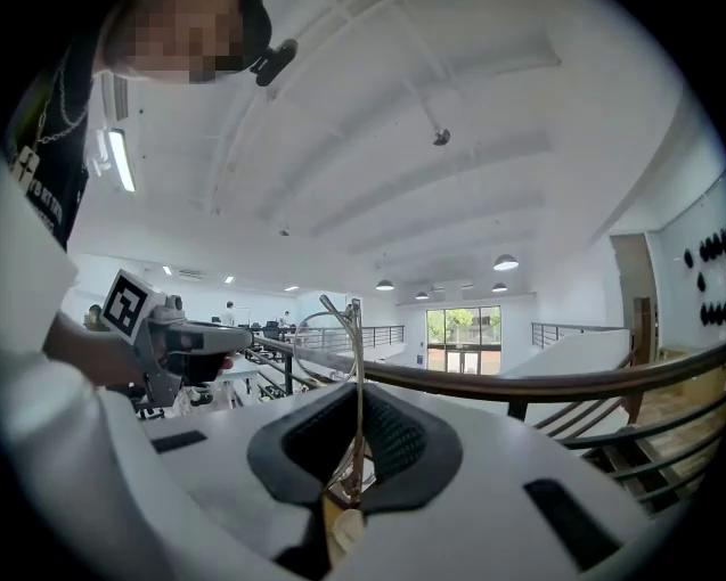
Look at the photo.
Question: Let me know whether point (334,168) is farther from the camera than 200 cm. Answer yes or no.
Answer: Yes

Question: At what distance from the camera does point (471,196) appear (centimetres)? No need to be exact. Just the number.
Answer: 298

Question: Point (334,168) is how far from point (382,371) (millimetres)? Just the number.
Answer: 3004

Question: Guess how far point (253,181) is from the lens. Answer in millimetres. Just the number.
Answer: 2499

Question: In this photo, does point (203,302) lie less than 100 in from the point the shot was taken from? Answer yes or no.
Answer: No

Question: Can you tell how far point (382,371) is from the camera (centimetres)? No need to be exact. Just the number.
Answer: 66

